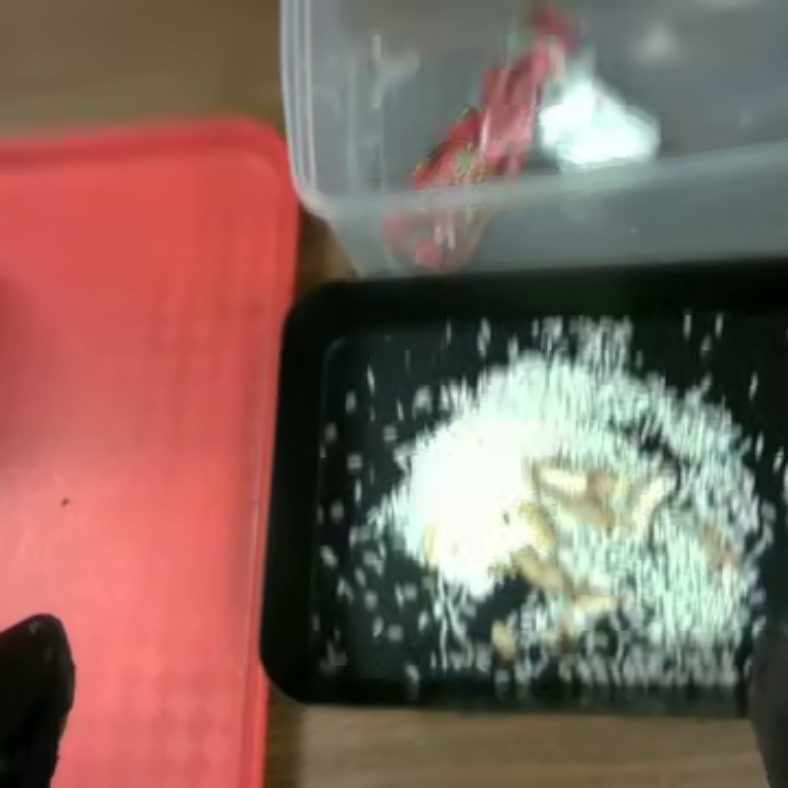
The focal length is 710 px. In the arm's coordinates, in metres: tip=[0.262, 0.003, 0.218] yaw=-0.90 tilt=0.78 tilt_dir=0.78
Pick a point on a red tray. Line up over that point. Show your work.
Red tray: at (9, 458)
Where the gripper would land: (469, 647)
Offset right in the image ≈ -0.237 m
Offset up in the image ≈ 0.091 m
Image right, in the arm's axes = (cos(yaw), sin(yaw)) = (cos(-0.90), sin(-0.90)) = (0.622, -0.783)
Image up, in the arm's axes = (-sin(yaw), cos(yaw)) = (0.783, 0.622)
Move = offset right · image right + offset up · image up = -0.237 · (0.622, -0.783) + 0.091 · (0.783, 0.622) = (-0.076, 0.242) m
New position = tip + move = (0.262, 0.003) + (-0.076, 0.242) = (0.186, 0.245) m
Length of the move = √((-0.076)² + 0.242²) = 0.254 m
Lined up to begin with (within 0.02 m)? 0.254 ≥ 0.02, so no
